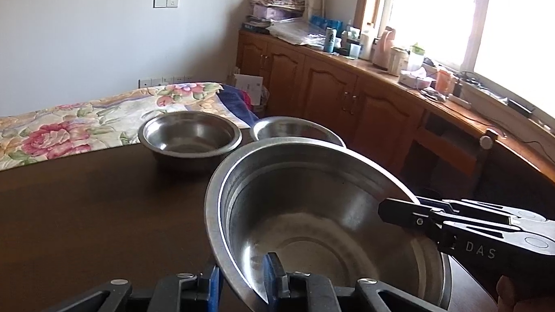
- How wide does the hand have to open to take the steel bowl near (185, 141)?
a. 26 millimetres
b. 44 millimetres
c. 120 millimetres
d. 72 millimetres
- c
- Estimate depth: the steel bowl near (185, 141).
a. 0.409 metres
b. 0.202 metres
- a
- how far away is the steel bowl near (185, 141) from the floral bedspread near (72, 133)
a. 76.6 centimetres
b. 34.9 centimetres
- a
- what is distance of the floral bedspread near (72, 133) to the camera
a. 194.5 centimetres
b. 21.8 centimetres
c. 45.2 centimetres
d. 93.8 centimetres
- d
